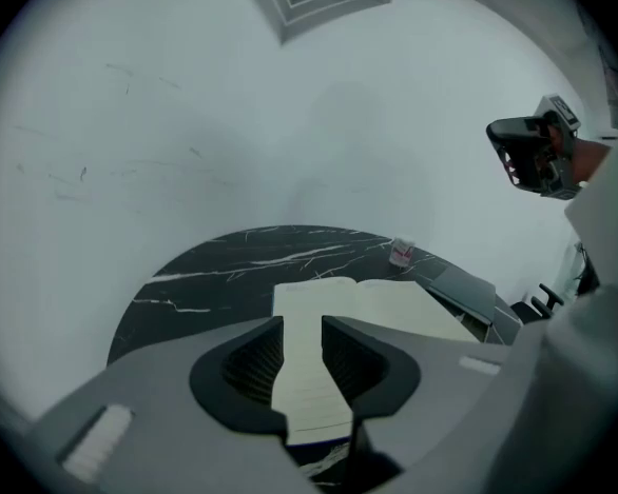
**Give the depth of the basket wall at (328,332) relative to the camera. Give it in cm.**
basket wall not found

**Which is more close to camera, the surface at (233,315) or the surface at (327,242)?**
surface at (233,315)

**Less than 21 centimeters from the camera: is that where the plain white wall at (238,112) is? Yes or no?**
no

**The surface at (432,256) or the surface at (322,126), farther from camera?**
surface at (322,126)

